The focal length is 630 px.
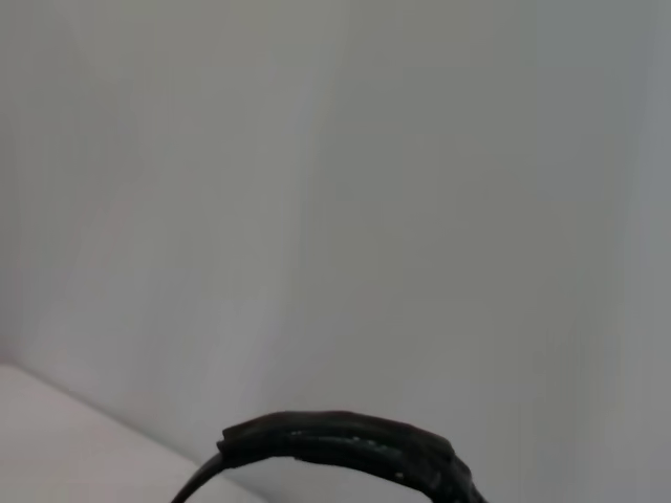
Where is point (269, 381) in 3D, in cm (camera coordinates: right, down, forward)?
(-6.7, 11.9, 58.4)

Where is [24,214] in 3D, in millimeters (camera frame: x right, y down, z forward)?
(-405, -50, 817)

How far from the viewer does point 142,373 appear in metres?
0.687

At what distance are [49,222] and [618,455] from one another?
67.3 cm

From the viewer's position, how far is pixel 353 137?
52.5cm

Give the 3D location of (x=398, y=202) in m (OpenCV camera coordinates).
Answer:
(0.045, -0.040, 0.502)

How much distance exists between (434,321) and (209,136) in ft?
0.969

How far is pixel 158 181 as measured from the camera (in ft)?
2.186

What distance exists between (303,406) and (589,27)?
371mm

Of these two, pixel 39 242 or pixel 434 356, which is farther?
pixel 39 242

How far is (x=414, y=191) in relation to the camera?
493 mm

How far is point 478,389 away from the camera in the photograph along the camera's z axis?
0.461 metres

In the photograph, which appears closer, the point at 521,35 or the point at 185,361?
the point at 521,35

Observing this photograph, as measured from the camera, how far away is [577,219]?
41.5 centimetres

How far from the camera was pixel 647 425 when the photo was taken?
1.275 feet

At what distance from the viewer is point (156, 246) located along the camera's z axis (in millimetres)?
671

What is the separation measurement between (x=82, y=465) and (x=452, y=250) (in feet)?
1.281

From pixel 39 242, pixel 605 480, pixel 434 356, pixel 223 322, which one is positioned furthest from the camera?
pixel 39 242

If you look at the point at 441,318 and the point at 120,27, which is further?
the point at 120,27

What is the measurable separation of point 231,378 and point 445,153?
301 mm

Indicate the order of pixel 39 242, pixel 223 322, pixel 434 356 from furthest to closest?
pixel 39 242 → pixel 223 322 → pixel 434 356

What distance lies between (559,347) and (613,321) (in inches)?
1.59

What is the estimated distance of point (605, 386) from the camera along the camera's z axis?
0.404 m
